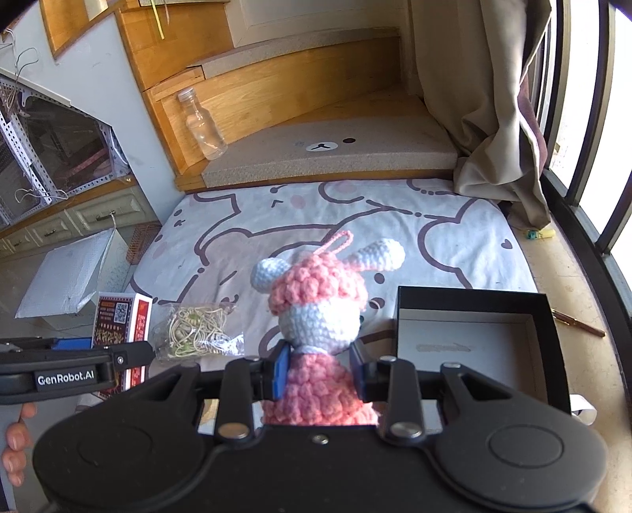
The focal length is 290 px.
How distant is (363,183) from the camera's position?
22.62 inches

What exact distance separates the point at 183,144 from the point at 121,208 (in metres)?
0.369

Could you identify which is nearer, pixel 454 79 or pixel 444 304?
pixel 444 304

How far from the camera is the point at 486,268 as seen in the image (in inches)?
15.76

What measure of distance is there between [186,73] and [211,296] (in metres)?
0.490

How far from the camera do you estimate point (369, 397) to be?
9.4cm

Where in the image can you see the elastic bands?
(193, 330)

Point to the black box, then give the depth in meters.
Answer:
(474, 299), 0.313 meters

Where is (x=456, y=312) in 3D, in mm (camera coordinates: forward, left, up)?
(336, -165, -48)

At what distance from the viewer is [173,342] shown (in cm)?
33.9

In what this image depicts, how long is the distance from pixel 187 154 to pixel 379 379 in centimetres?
70.6

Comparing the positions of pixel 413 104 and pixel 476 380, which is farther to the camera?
pixel 413 104

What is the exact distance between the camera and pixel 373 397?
94 millimetres

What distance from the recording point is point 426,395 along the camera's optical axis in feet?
0.283

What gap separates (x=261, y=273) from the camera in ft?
0.555

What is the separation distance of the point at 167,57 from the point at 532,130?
784 millimetres

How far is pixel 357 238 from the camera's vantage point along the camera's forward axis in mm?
472

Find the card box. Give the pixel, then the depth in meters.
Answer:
(119, 319), 0.183 meters

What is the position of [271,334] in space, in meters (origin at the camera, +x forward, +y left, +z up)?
(0.376, 0.066, -0.080)

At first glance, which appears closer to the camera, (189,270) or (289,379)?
(289,379)
